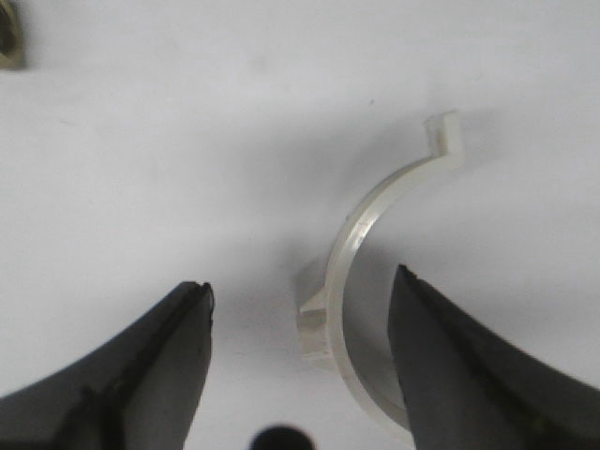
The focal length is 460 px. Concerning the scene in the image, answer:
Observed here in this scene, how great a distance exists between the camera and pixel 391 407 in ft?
0.60

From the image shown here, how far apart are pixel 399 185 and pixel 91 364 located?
0.398 ft

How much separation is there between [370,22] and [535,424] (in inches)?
6.02

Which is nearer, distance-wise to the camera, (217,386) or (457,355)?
(457,355)

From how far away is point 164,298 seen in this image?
10.6 centimetres

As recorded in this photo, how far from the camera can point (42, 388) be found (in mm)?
70

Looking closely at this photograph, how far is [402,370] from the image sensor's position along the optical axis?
11.3cm

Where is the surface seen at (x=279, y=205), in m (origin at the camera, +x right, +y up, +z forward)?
(-0.008, -0.001, 0.183)

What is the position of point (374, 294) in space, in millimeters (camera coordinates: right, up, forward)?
(30, -37, 186)

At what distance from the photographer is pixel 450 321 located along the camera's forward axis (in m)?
0.09

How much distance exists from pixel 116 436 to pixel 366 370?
0.14m

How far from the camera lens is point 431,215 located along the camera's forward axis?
18.5 cm

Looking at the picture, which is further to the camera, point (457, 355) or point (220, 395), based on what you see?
point (220, 395)

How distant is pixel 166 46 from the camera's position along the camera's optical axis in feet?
0.58

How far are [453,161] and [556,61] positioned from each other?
6.3 centimetres

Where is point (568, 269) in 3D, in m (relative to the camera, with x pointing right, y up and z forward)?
(0.109, -0.027, 0.189)

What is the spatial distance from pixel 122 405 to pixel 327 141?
13.1 cm

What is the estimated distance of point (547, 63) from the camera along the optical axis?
0.597 ft

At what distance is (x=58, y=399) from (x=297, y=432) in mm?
143

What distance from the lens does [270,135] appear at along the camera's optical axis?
180mm
